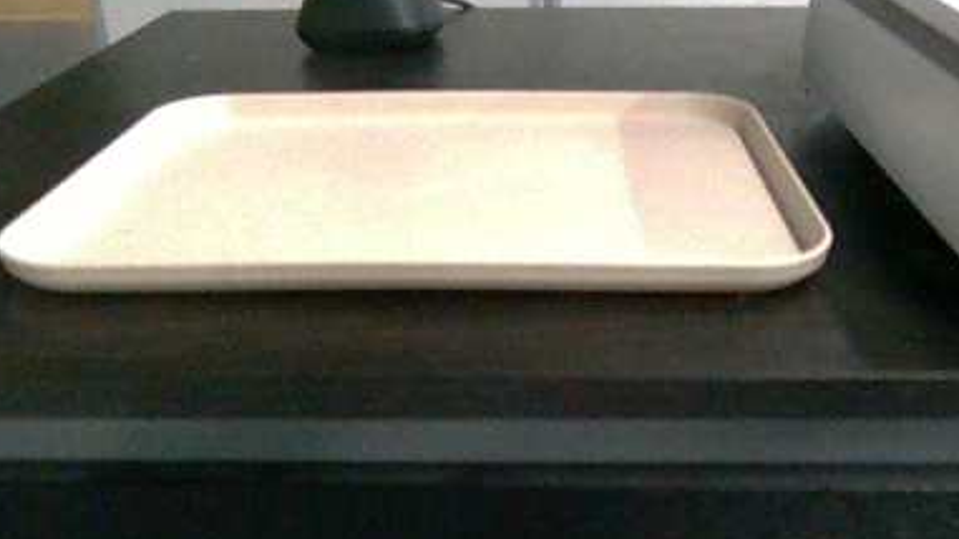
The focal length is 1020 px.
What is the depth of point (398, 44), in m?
0.666
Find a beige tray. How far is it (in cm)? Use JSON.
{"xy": [235, 192], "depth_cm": 44.5}
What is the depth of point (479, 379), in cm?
30.8
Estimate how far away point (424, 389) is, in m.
0.308
